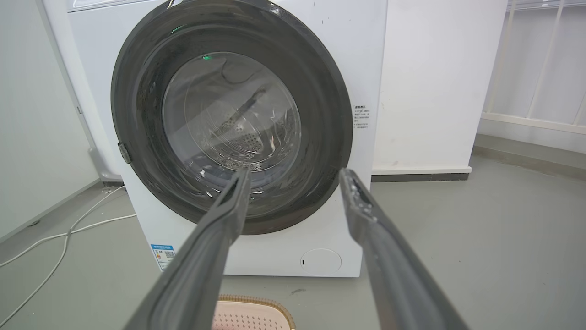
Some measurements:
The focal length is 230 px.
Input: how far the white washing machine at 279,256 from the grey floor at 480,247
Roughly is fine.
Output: ~70 centimeters
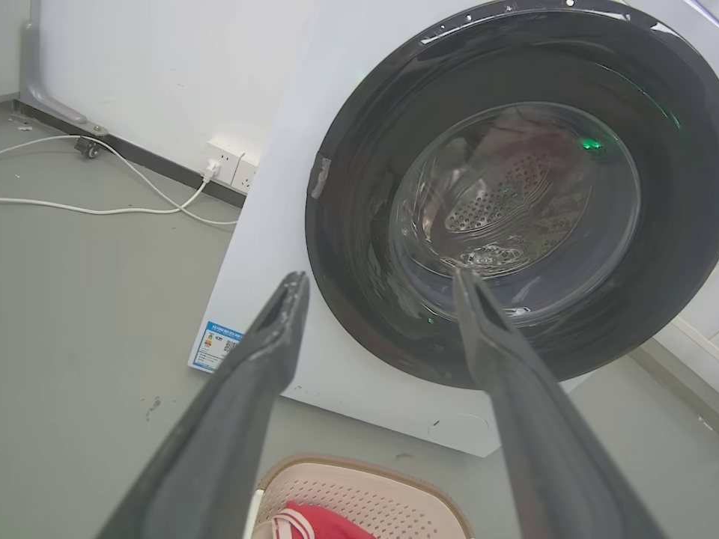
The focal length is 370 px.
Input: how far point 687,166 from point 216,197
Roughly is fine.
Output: ~113 centimeters
